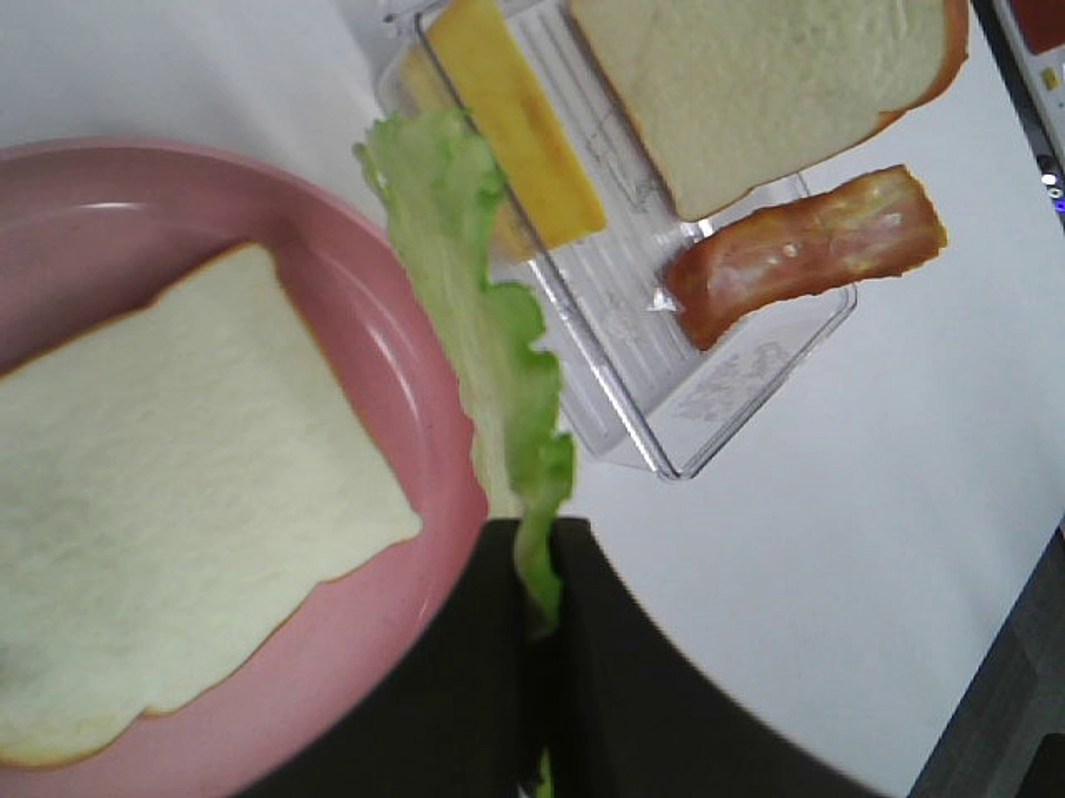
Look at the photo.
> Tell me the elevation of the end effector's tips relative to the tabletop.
The drop is 17.2 cm.
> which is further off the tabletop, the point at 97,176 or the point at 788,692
The point at 97,176 is higher.
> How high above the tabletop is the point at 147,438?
It's 2.9 cm up.
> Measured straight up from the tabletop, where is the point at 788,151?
It's 6.7 cm up.
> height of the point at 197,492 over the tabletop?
It's 2.9 cm up.
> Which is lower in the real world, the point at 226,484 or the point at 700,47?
It's the point at 226,484.
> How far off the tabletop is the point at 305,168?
Its height is 0.0 cm.
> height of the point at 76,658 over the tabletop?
It's 2.9 cm up.
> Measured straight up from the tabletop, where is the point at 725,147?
Its height is 4.4 cm.
